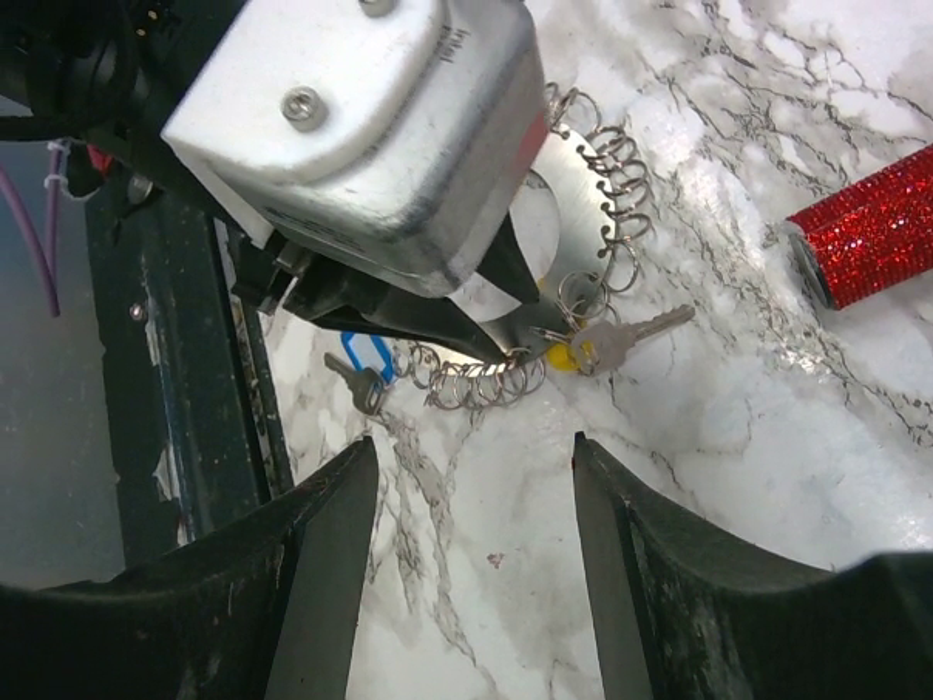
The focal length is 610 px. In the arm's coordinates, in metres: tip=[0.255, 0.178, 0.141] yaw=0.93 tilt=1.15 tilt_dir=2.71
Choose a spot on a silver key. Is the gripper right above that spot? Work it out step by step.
Silver key: at (603, 346)
Where the gripper would land: (614, 480)
Error right in the picture ≈ 0.001 m
Error up in the picture ≈ 0.057 m
Picture right, in the arm's axes = (cos(yaw), sin(yaw)) = (cos(0.93), sin(0.93)) = (0.598, 0.802)
Picture up, in the arm's axes = (-sin(yaw), cos(yaw)) = (-0.802, 0.598)
Move = error right × picture right + error up × picture up = 0.001 × (0.598, 0.802) + 0.057 × (-0.802, 0.598) = (-0.045, 0.035) m
Target = tip + move = (0.255, 0.178) + (-0.045, 0.035) = (0.210, 0.213) m
Distance to move = √((-0.045)² + 0.035²) = 0.057 m
Lined up (within 0.02 m)? 0.057 ≥ 0.02, so no
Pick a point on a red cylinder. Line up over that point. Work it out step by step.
Red cylinder: at (915, 215)
Where the gripper would land: (614, 480)
Error right in the picture ≈ 0.116 m
Error up in the picture ≈ 0.078 m
Picture right, in the arm's axes = (cos(yaw), sin(yaw)) = (cos(0.93), sin(0.93)) = (0.598, 0.802)
Picture up, in the arm's axes = (-sin(yaw), cos(yaw)) = (-0.802, 0.598)
Move = error right × picture right + error up × picture up = 0.116 × (0.598, 0.802) + 0.078 × (-0.802, 0.598) = (0.007, 0.140) m
Target = tip + move = (0.255, 0.178) + (0.007, 0.140) = (0.262, 0.318) m
Distance to move = √(0.007² + 0.140²) = 0.140 m
Lined up before moving (within 0.02 m)? 0.140 ≥ 0.02, so no
